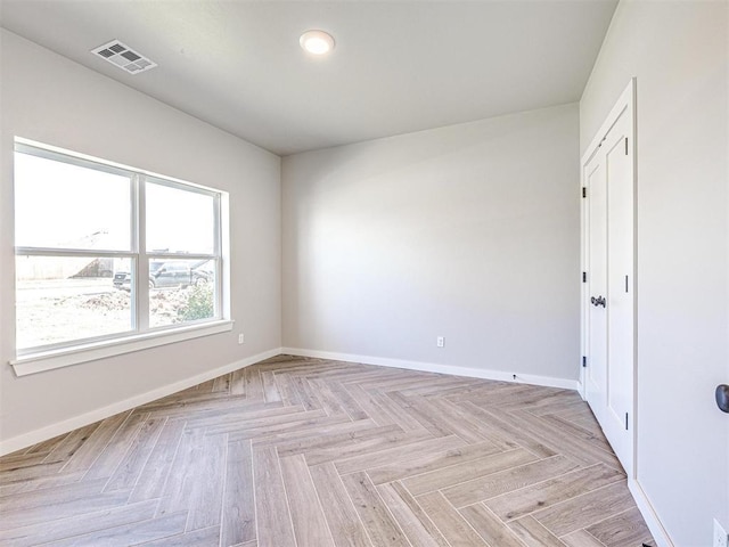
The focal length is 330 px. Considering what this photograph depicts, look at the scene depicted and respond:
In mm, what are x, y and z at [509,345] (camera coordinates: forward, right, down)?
(3500, 1523, 758)

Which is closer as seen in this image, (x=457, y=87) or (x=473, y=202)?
(x=457, y=87)

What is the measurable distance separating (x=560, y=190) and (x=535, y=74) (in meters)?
1.11

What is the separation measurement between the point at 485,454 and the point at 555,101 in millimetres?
3153

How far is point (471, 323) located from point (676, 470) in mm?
2355

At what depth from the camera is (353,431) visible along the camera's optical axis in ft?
8.18

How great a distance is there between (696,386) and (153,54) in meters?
3.58

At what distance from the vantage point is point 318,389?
335 cm

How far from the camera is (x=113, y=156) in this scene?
9.07 feet

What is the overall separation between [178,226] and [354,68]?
2.34 m

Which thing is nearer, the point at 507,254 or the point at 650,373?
the point at 650,373

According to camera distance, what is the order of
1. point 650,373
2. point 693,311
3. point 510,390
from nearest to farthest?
point 693,311 < point 650,373 < point 510,390

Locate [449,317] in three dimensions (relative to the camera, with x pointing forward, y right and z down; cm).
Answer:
(377, 96, 49)

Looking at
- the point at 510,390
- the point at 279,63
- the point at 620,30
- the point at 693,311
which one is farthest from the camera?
the point at 510,390

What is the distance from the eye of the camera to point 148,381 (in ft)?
9.97

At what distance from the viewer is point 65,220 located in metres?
2.58

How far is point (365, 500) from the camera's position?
68.5 inches

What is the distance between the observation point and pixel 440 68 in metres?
2.63

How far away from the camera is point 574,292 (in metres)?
3.21

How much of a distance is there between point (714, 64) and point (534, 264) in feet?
7.99

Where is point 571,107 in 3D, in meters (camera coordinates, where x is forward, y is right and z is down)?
(3.22, 2.00, -1.60)

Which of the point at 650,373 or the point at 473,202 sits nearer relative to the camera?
the point at 650,373

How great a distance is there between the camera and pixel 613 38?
6.95 ft
